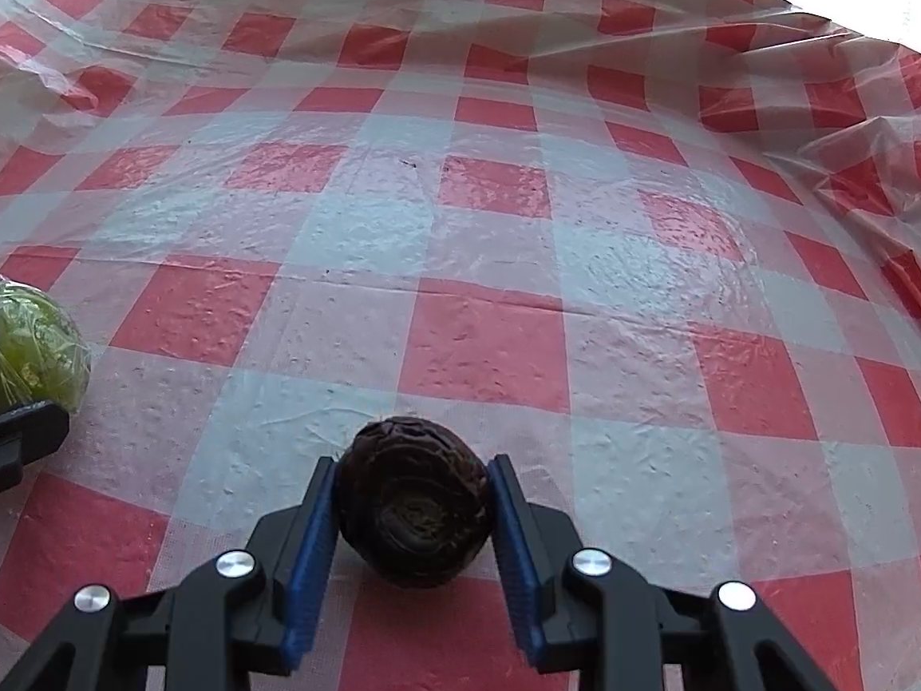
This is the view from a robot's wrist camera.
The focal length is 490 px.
Q: Between the green fruit at (12, 349) and the dark wrinkled fruit at (411, 490), which would min() with key set to pixel x return, the green fruit at (12, 349) or the dark wrinkled fruit at (411, 490)?
A) the green fruit
B) the dark wrinkled fruit
A: A)
Q: To push the green fruit at (12, 349) closer to the dark wrinkled fruit at (411, 490), which way in the camera image should the gripper shove it, left or right?
A) right
B) left
A: A)
Q: If this photo were printed mirror-reversed across a two-page spread, which page would the red-and-white checked cloth at (695, 248) be on, right or left?
A) left
B) right
A: A)
